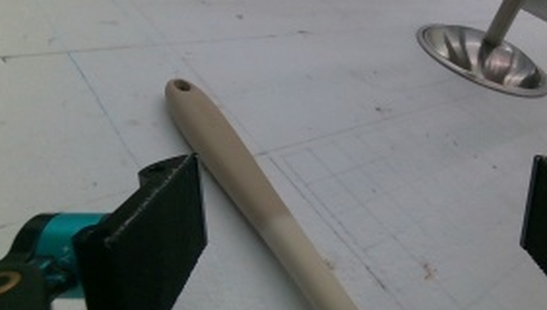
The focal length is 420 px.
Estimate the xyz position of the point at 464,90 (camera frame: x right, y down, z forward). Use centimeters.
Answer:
(16.9, -5.8, 35.5)

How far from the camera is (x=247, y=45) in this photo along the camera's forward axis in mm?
333

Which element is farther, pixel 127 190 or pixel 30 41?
pixel 30 41

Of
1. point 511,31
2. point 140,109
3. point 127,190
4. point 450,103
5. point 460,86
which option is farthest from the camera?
point 511,31

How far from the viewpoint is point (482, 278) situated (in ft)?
0.639

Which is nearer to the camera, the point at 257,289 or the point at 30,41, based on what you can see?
the point at 257,289

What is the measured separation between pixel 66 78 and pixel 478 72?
13.25 inches

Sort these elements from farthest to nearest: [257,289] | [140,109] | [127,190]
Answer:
1. [140,109]
2. [127,190]
3. [257,289]

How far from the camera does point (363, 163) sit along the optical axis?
247mm

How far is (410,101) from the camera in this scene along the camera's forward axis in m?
0.318

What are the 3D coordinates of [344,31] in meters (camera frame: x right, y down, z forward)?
(0.068, -0.117, 0.396)

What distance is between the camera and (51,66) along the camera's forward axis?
0.262m

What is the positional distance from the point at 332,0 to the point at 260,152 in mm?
287

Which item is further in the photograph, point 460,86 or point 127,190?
point 460,86

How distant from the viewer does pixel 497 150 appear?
288 millimetres

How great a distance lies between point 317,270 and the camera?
16.3 centimetres

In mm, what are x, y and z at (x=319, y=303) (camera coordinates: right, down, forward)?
(17, 55, 156)

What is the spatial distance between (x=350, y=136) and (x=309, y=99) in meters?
0.043

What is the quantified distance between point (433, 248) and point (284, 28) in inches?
9.57

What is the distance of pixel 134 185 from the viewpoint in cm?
20.4

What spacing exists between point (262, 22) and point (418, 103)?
0.154 m

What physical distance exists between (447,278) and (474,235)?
0.039m

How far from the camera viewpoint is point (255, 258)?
183 mm
